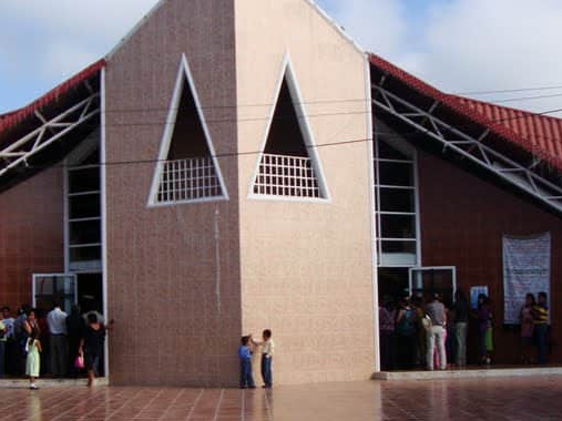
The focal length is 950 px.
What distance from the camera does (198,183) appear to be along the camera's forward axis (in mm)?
17563

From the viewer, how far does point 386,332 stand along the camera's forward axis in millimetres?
19090

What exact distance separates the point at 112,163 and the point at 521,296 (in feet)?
29.0

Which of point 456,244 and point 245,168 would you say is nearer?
point 245,168

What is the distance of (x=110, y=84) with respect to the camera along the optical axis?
60.9 feet

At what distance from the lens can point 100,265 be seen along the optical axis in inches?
801

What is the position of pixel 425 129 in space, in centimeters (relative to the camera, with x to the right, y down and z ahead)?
(287, -163, 1945)

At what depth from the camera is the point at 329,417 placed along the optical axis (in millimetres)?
12357

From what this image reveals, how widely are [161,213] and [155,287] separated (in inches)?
54.6

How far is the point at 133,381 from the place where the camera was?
57.8 ft

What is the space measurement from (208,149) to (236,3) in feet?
8.76

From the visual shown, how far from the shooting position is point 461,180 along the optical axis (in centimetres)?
2083

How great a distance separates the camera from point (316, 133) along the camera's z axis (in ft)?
59.3

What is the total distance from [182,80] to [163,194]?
2.16m

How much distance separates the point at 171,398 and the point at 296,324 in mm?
3192

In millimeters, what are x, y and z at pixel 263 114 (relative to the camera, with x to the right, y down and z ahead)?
(-329, -1737, 17386)

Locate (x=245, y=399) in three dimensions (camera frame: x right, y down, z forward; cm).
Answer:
(-55, 295, 1478)

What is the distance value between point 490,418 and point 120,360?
26.2 ft

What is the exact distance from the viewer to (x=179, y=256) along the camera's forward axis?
57.1 feet

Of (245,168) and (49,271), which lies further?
(49,271)
